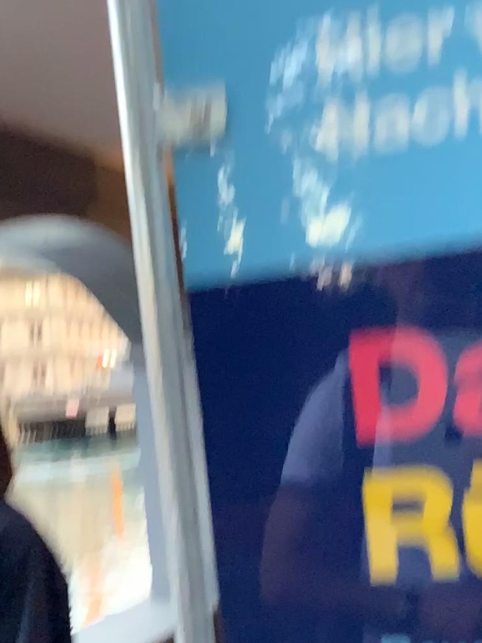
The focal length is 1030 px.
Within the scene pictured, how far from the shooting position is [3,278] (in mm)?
2886

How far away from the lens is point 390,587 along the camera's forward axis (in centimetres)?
70

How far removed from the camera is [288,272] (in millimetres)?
728

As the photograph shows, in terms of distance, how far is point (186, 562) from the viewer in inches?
28.5

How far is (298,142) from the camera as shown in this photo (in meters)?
0.73

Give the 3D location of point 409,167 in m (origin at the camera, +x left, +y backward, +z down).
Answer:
(-0.11, -0.71, -0.10)

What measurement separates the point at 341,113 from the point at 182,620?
1.21 feet

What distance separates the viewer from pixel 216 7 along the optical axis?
0.76 metres

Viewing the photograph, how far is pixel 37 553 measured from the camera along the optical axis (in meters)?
1.59

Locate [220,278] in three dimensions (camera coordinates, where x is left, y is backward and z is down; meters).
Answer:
(0.01, -0.73, -0.03)

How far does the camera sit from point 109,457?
3.75 m

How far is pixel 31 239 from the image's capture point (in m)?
2.90

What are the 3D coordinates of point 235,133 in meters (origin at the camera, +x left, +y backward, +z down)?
(0.00, -0.74, -0.13)
